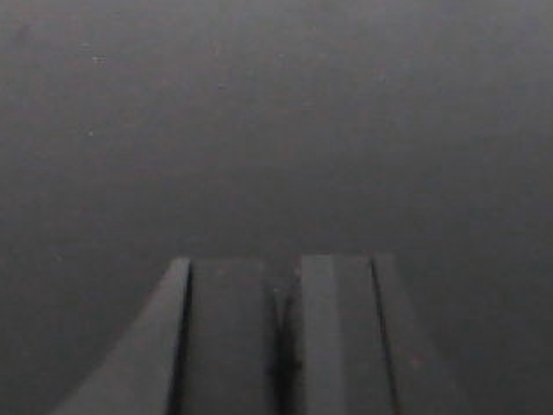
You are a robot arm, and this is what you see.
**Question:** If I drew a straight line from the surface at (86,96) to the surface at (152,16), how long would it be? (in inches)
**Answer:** 4.1

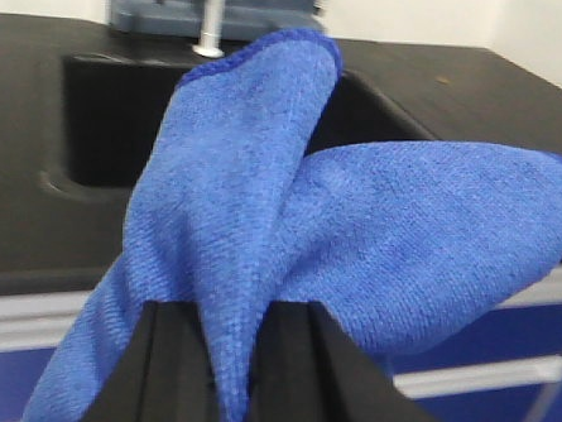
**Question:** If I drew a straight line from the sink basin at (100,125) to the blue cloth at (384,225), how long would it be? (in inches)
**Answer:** 36.1

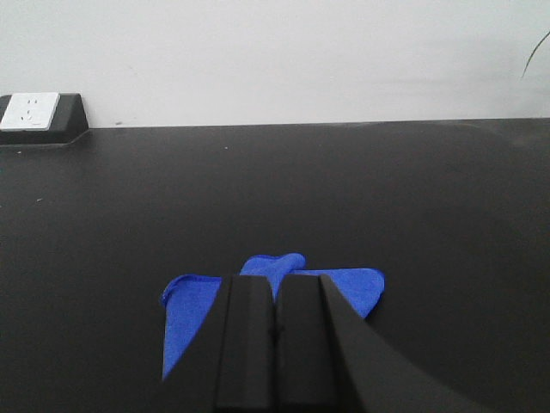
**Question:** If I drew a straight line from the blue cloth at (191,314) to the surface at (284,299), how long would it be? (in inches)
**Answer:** 10.4

